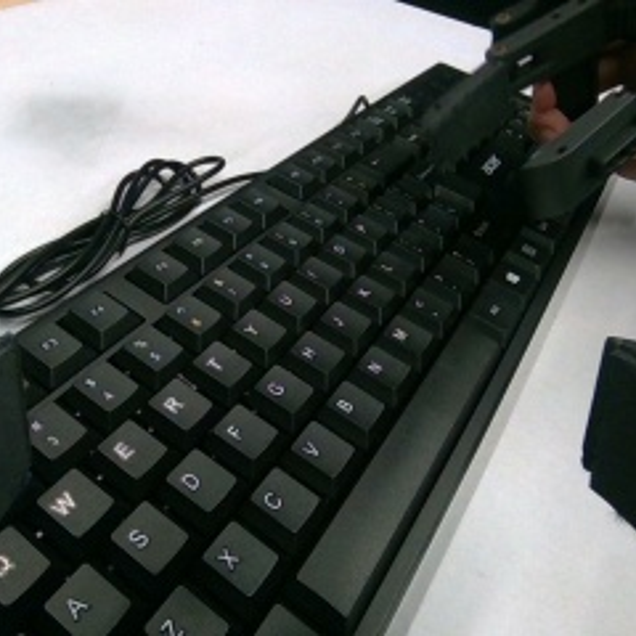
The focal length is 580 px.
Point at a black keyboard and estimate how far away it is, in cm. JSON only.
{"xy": [268, 377], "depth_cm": 17.1}
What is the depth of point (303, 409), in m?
0.167
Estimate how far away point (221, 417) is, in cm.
16.4
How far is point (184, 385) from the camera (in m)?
0.165
